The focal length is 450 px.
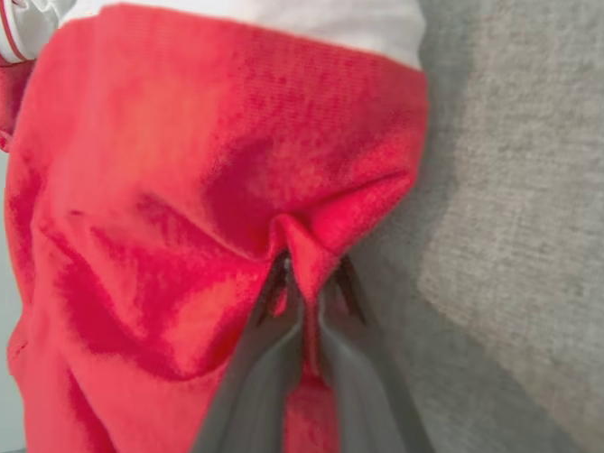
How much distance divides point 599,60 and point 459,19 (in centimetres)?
2.8

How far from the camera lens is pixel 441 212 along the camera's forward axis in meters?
0.092

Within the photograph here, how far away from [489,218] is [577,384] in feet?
0.103

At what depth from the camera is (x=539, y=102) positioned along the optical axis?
0.078 m

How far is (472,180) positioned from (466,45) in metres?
0.027

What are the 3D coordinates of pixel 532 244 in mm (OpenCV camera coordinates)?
(41, 3, 79)

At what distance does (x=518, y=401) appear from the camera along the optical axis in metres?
0.082

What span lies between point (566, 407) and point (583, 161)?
0.042m

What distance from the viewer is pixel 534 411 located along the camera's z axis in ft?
0.262

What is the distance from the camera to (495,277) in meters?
0.084

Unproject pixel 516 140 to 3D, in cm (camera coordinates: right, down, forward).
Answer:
(3.9, -1.6, 8.0)

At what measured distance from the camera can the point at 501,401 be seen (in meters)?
0.084

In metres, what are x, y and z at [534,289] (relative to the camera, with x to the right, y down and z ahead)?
(0.041, 0.011, 0.079)

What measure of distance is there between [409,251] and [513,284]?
22 millimetres

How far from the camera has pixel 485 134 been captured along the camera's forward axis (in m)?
0.084

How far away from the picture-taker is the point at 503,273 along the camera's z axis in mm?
83

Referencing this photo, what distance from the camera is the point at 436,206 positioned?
0.092 metres
